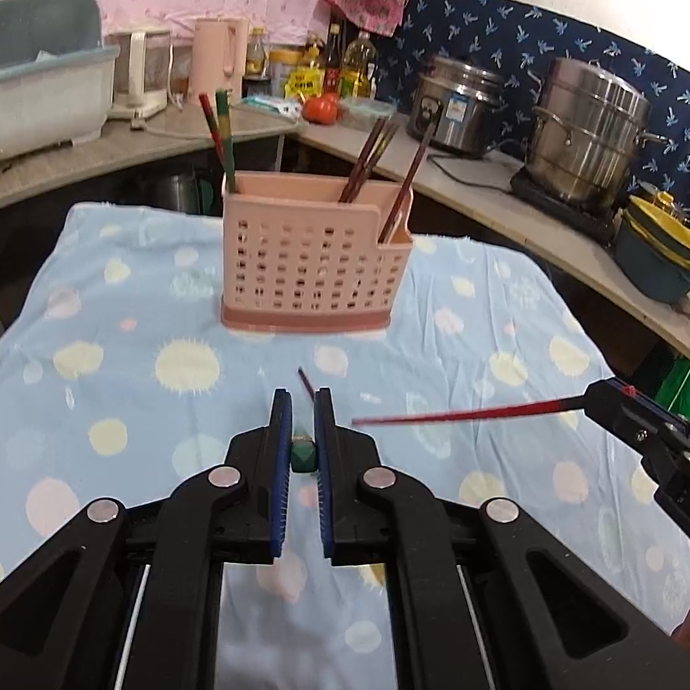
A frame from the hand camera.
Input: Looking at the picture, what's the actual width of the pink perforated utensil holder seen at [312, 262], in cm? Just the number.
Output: 17.9
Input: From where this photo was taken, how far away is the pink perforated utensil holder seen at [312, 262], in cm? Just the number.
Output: 36.6
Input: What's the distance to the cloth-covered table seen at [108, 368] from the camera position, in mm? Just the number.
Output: 332
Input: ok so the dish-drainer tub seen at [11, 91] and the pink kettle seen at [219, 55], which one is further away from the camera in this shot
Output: pink kettle
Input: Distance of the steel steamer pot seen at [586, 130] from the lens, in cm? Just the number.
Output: 62.8
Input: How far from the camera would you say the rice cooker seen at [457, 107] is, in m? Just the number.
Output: 0.902
